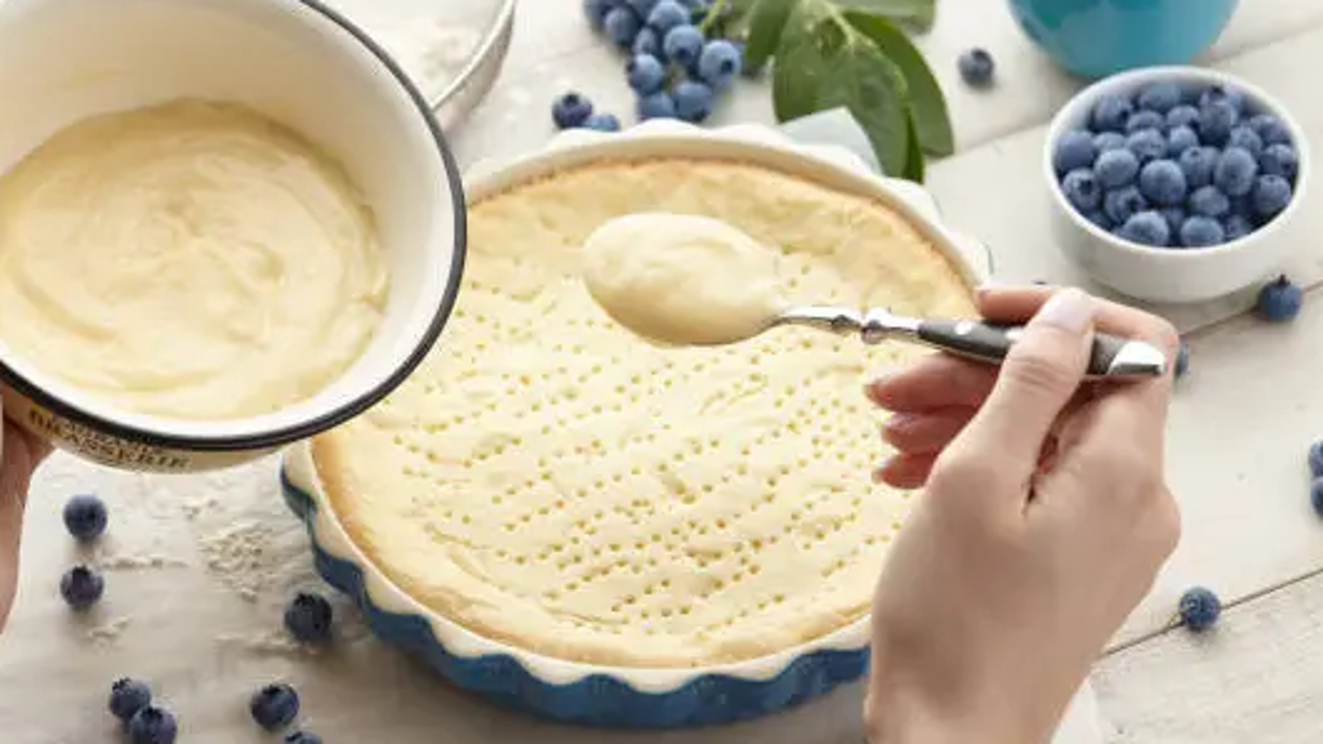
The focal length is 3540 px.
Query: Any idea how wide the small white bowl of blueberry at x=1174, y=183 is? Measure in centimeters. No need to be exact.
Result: 10
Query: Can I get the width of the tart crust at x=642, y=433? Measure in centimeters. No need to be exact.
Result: 23
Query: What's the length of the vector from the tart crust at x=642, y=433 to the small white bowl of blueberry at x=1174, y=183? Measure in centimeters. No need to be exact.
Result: 23
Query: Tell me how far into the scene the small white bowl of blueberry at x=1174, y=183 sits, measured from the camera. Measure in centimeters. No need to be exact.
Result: 131
